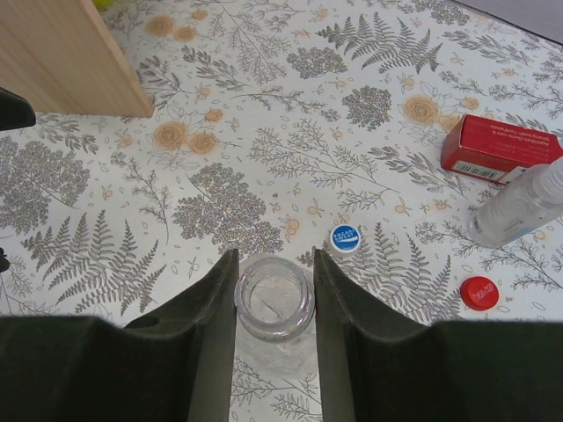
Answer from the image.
A crop window starts centred on the image; to move it farther from the small red cap located at <478, 290>, should it slide left or right?
Answer: Left
Suppose you tipped the photo onto its side so its top edge faced right. Which of the small red cap located at <478, 290> or the bottle located at <530, 201> would sit nearer the right edge?
Answer: The bottle
Rotating the picture 90 degrees counterclockwise, which would sit farther left, the small red cap located at <478, 290> or the bottle located at <530, 201>?
Answer: The bottle
In a 1x2 grid whose cells are indexed by decreasing x, which cell contains the small red cap located at <478, 290>, column 0 or column 1?
Answer: Column 0
Was the camera aimed too far left to have the red box located at <484, 149> centred?
Answer: Yes
